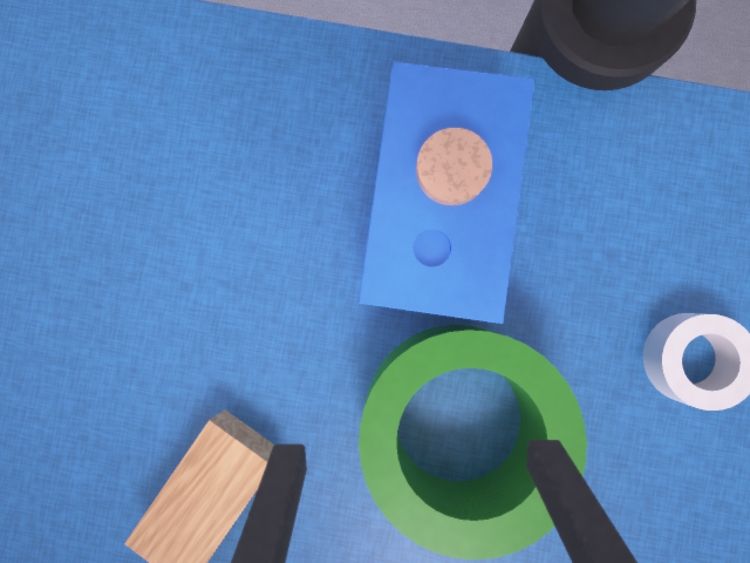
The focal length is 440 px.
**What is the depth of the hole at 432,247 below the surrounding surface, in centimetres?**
0.3

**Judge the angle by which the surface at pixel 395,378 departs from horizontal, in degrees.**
0

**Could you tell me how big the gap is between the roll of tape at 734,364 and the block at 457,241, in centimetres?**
10.1

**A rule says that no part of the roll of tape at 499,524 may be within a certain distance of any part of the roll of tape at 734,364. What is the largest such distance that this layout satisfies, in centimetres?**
6.0

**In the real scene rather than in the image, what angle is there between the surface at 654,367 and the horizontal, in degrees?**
90

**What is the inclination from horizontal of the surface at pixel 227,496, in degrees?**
0

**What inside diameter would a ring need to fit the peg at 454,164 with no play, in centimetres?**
3.5

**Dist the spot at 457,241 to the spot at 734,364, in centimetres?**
18.2

